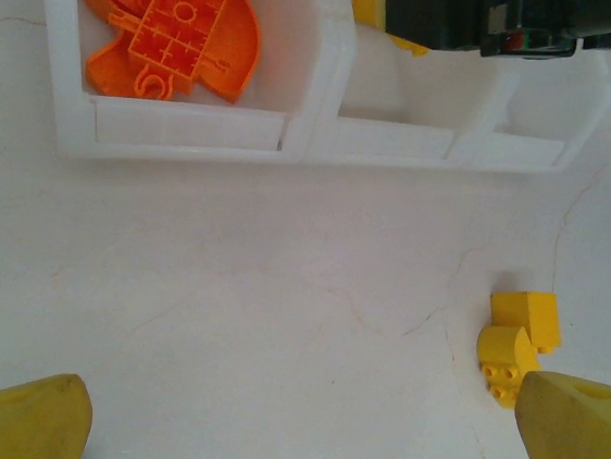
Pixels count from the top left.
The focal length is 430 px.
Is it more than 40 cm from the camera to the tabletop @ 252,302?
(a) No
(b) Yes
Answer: (a)
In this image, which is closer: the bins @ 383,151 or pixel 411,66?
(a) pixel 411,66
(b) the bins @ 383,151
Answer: (b)
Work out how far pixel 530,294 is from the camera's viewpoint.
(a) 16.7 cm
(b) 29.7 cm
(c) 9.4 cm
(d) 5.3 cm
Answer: (b)
